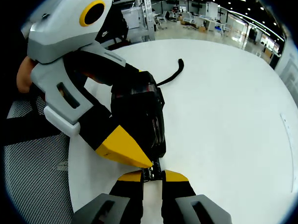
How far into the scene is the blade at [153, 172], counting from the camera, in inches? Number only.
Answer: 4.0
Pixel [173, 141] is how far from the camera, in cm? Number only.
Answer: 14.2
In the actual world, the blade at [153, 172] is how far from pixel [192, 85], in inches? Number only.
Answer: 6.9
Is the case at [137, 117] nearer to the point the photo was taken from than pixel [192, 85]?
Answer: Yep.
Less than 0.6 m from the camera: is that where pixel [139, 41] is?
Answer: Nope.
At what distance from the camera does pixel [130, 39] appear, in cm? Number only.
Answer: 81.0
